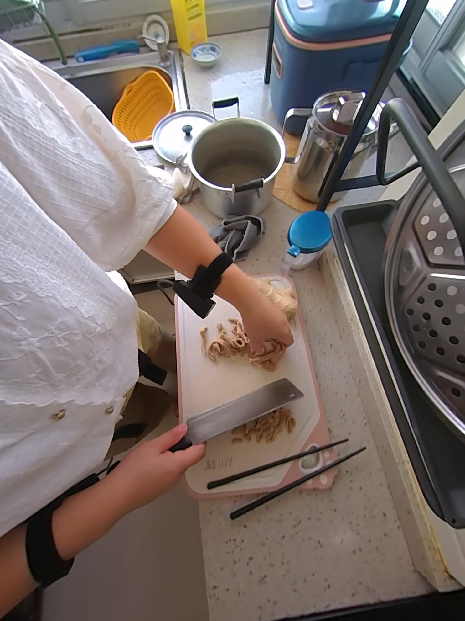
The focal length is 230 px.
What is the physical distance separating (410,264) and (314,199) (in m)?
0.40

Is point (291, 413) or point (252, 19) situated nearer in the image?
point (291, 413)

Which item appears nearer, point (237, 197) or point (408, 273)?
point (408, 273)

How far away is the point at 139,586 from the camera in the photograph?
1.15 meters

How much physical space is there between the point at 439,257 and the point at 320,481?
0.37m

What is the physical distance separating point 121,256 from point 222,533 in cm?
44.1

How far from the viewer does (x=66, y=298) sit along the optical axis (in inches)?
7.10

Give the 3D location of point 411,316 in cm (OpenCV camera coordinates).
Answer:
(16.9, 0.4, 22.8)

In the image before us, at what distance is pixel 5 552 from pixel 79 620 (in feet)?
4.75

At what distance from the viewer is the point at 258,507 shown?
1.268 ft

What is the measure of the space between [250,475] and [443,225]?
16.29 inches

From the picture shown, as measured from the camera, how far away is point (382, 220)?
0.29 meters

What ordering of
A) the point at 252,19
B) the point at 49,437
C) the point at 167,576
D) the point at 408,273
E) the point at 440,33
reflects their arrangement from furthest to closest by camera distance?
the point at 167,576 → the point at 252,19 → the point at 440,33 → the point at 408,273 → the point at 49,437

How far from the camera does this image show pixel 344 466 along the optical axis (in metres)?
0.41

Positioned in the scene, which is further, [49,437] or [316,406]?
[316,406]

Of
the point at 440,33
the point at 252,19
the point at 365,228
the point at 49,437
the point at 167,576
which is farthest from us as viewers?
the point at 167,576

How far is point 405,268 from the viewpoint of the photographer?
229mm

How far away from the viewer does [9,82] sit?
142 mm

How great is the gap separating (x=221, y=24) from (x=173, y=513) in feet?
7.44

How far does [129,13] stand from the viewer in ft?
2.23

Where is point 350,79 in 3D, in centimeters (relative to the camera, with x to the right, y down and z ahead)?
(24.8, -49.0, 47.8)

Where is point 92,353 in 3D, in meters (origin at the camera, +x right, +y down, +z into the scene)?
(-0.134, 0.040, 0.223)

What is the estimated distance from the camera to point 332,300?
47.8 cm
